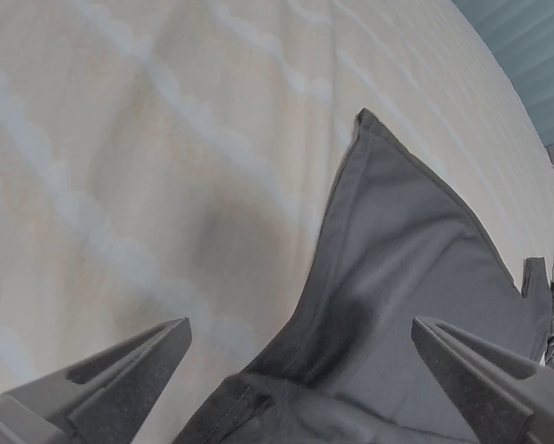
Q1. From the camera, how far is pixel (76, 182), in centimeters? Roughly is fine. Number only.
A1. 9

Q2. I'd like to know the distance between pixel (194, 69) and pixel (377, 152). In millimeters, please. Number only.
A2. 138

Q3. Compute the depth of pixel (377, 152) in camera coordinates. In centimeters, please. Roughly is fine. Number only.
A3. 17

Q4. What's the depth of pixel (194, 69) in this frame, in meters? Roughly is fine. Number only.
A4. 0.13

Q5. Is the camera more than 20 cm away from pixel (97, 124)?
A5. no

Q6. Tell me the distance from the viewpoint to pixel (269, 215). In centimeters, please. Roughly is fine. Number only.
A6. 13

